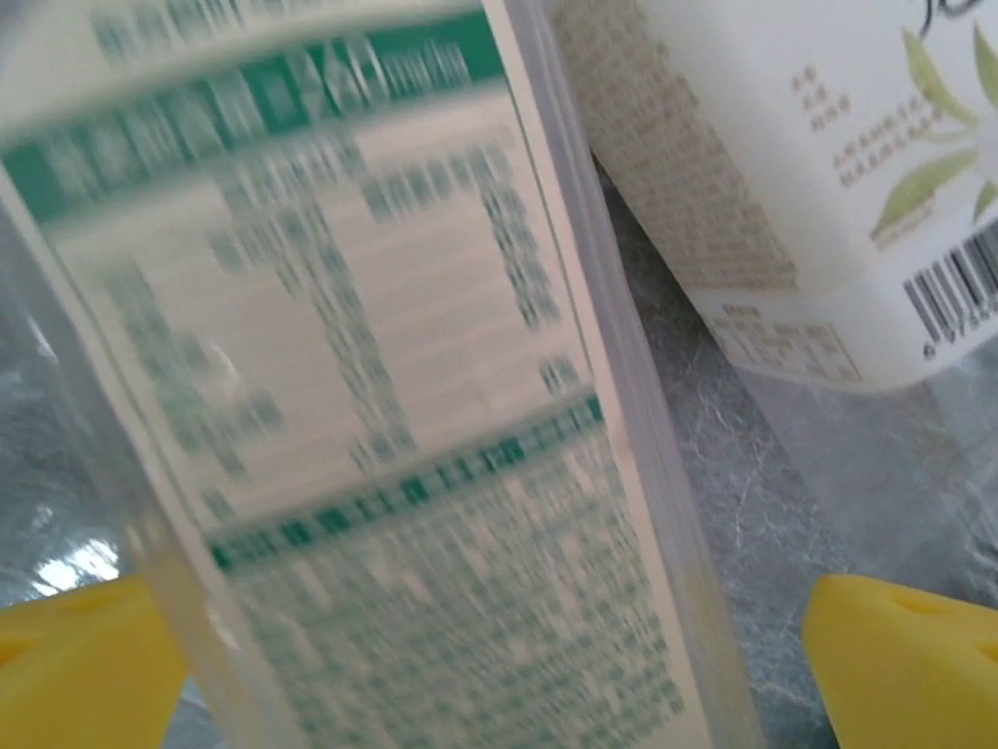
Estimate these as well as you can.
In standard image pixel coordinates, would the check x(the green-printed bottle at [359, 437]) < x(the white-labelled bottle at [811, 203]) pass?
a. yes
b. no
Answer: a.
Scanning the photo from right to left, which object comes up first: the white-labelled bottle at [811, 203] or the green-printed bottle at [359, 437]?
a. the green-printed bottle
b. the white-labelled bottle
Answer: b.
